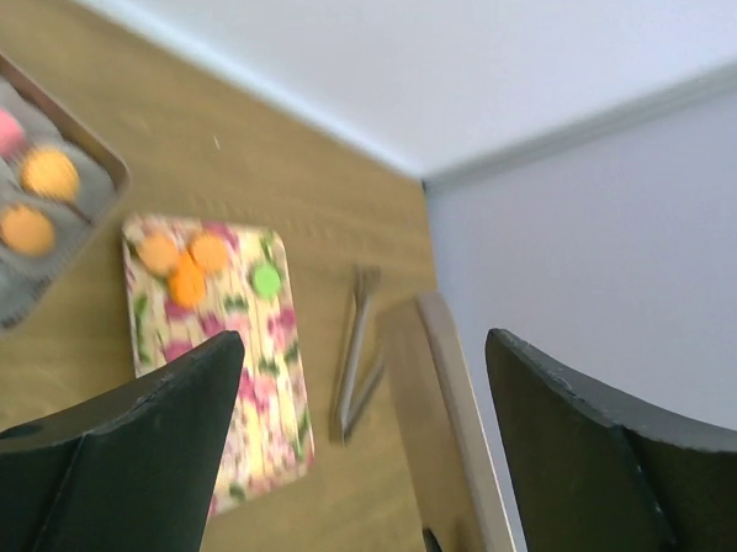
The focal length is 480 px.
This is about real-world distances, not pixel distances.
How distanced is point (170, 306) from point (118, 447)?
1.454 feet

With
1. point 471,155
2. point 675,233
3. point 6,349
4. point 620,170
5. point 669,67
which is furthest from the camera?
point 471,155

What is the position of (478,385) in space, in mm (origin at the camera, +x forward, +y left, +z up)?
(983, -226, -224)

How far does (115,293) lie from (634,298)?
2.661ft

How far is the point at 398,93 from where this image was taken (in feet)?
2.436

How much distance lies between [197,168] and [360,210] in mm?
325

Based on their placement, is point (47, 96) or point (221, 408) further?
point (47, 96)

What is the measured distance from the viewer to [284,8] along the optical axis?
0.545 metres

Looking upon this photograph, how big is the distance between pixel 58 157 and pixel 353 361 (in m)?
0.456

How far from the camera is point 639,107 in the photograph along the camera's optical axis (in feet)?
2.822

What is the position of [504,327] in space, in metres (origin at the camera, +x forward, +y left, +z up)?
(0.971, -0.275, -0.104)

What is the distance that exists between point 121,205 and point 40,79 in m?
0.128

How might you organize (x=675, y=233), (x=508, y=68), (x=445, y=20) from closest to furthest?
1. (x=445, y=20)
2. (x=508, y=68)
3. (x=675, y=233)

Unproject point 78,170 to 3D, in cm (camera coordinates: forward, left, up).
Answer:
(41.9, 25.4, 9.2)

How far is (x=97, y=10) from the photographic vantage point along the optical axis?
502mm

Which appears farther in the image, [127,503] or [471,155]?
[471,155]

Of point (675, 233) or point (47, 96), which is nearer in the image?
point (47, 96)

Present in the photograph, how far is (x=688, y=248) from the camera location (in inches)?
31.73

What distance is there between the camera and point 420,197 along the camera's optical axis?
1.042 metres

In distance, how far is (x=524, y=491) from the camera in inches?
4.54

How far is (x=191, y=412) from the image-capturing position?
0.109 meters

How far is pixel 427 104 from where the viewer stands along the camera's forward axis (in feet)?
2.560

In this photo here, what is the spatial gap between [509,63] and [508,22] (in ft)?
0.301
